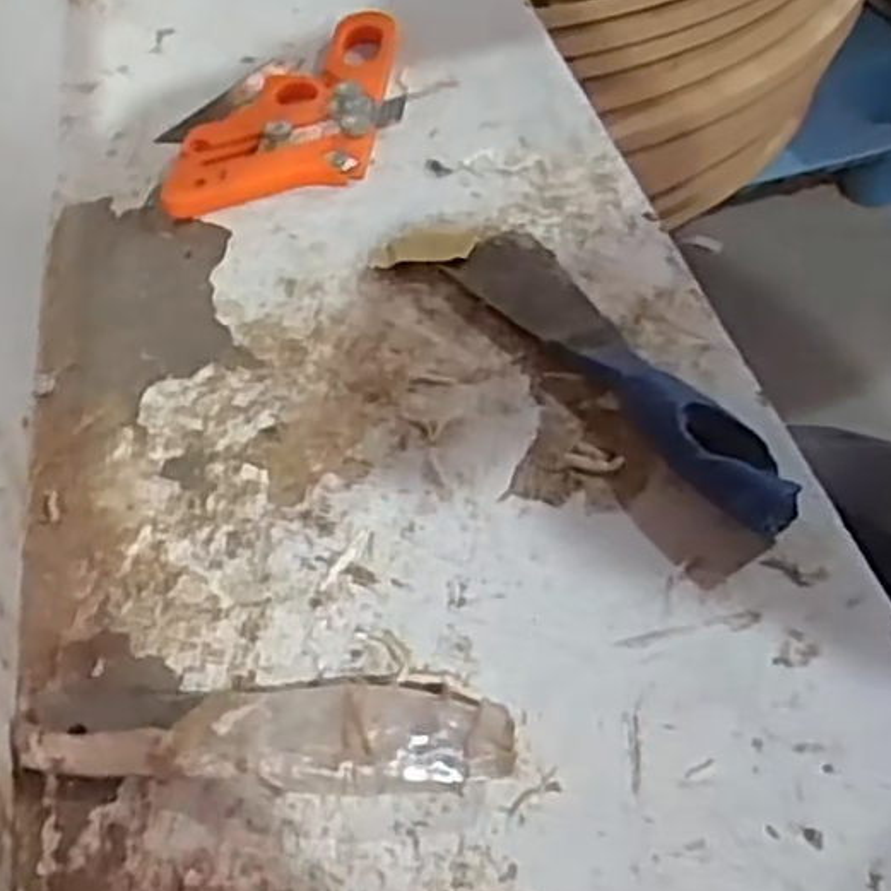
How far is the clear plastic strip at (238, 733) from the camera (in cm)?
32.2
